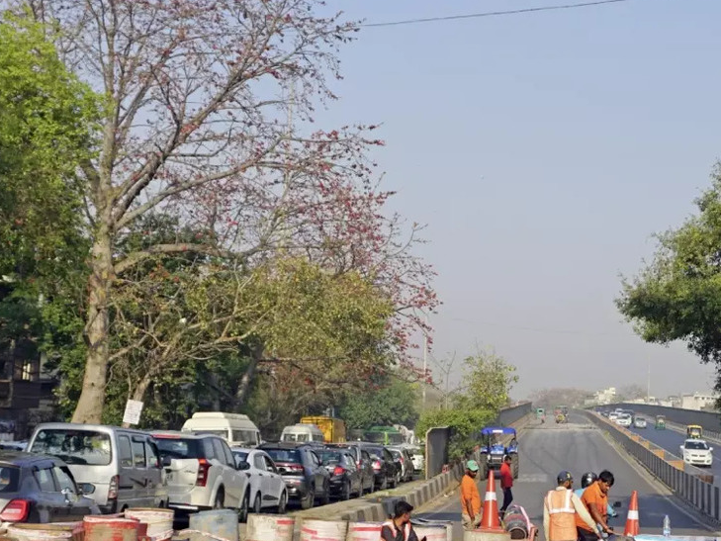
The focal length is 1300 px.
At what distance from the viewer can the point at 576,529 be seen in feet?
47.6

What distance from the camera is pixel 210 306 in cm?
3697

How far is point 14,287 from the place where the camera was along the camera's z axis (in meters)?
42.8

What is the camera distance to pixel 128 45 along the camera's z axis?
103 ft

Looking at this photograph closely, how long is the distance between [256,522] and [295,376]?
40.4 metres

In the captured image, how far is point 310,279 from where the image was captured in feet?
117

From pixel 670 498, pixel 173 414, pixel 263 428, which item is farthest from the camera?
pixel 263 428

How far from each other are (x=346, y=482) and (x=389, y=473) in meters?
7.73

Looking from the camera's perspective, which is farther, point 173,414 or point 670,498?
point 173,414

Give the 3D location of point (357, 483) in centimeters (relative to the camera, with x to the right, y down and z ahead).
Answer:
(-9, 636, 3898)

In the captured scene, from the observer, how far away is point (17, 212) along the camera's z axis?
28.0 metres

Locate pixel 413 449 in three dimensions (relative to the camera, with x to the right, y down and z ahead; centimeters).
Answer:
(237, 795, 5775)

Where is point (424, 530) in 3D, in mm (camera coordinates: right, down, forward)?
(706, 2854, 14286)

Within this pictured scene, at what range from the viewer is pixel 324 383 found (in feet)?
161

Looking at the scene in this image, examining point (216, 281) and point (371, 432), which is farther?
point (371, 432)

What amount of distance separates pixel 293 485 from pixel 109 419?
1357 centimetres

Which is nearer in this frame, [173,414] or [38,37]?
[38,37]

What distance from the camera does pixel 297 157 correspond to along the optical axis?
30.5 meters

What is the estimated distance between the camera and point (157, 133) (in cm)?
3085

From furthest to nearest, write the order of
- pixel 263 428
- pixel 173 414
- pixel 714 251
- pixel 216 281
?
pixel 263 428, pixel 173 414, pixel 216 281, pixel 714 251

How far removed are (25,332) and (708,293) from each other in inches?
1226

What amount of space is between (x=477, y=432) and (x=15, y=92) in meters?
30.1

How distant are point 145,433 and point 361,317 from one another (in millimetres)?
17681
